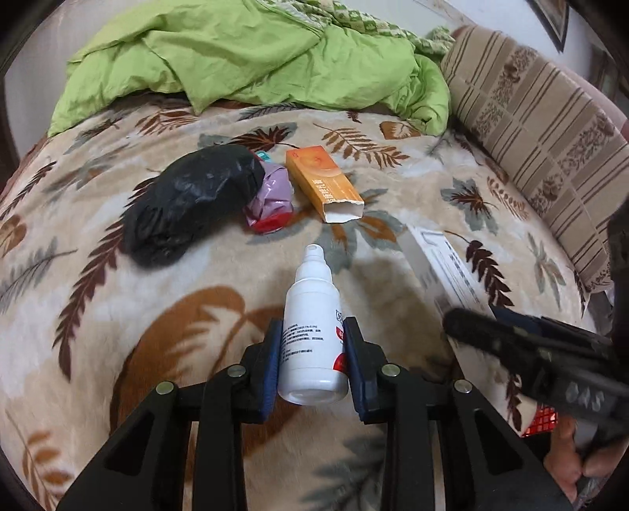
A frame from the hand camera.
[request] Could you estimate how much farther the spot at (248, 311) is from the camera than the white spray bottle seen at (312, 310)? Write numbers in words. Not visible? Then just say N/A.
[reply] Forty-nine millimetres.
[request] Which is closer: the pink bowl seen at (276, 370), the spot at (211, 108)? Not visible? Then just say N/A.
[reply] N/A
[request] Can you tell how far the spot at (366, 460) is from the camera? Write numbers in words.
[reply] One hundred four millimetres.
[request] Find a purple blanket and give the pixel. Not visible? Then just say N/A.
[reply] N/A
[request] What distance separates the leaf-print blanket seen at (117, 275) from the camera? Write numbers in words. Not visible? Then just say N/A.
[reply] One hundred forty-six millimetres.
